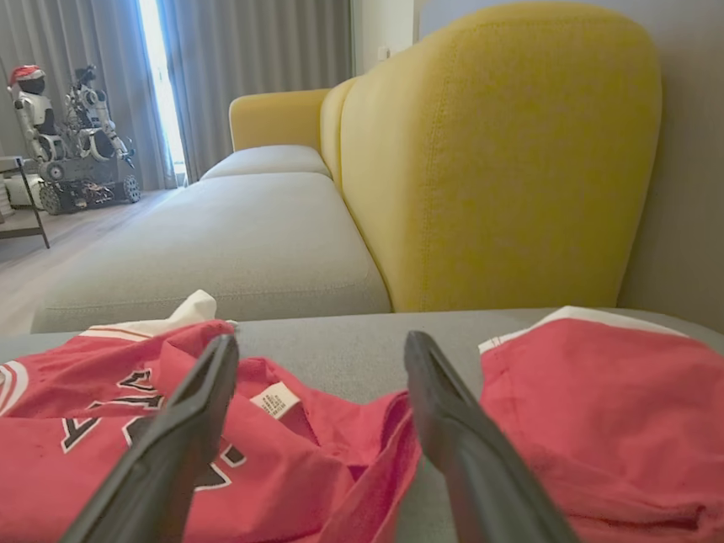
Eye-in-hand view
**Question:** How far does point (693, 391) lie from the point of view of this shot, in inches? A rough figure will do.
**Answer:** ~9 in

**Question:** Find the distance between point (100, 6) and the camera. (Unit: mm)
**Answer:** ~3103 mm

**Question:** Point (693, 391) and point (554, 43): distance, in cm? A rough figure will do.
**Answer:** ~41 cm

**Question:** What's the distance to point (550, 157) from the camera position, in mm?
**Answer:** ~527 mm

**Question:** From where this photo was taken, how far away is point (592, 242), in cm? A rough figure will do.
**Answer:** ~58 cm

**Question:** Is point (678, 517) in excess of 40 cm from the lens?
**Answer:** no

